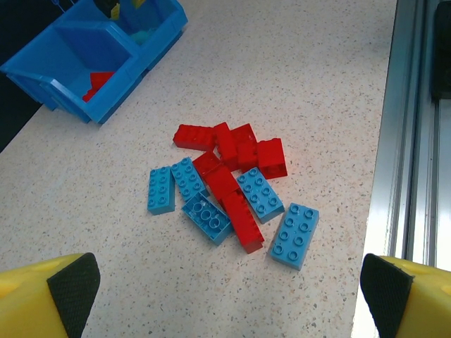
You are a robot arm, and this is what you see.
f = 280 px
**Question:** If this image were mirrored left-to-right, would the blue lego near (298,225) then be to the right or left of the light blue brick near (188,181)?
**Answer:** left

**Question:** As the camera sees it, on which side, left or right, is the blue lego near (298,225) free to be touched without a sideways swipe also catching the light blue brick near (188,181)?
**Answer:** right

